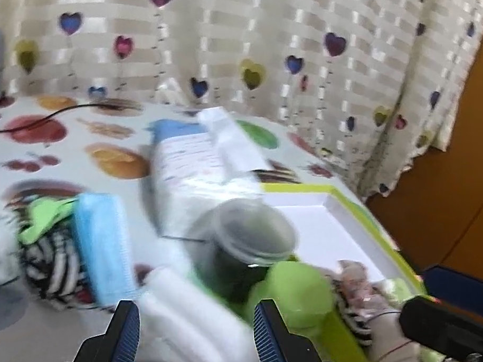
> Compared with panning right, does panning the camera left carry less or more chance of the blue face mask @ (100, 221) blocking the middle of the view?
More
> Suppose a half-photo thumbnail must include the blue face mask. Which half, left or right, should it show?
Left
